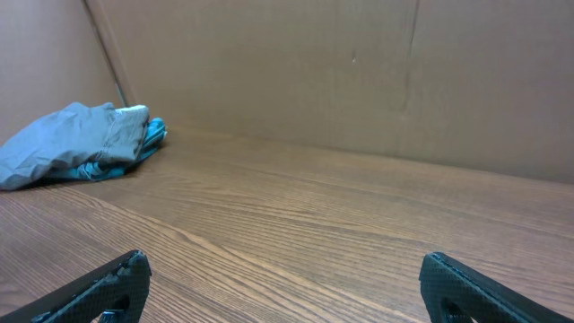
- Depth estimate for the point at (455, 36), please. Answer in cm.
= 46.9
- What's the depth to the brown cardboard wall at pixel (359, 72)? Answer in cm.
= 56.7
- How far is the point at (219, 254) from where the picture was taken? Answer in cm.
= 37.5
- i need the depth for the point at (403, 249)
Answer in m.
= 0.365
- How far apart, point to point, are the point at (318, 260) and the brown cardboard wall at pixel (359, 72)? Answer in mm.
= 377
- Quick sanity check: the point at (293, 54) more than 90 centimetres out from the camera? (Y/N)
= N.
